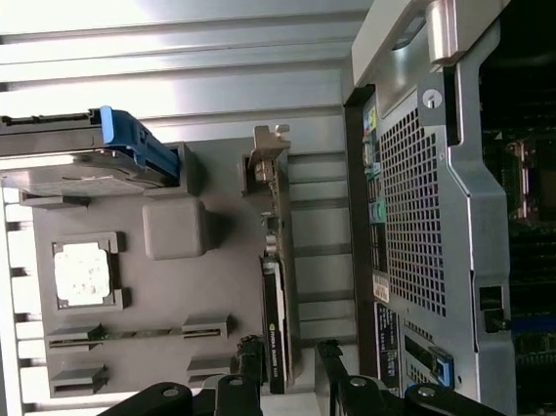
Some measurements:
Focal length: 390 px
The square metal processor socket measures 4.7 cm across.
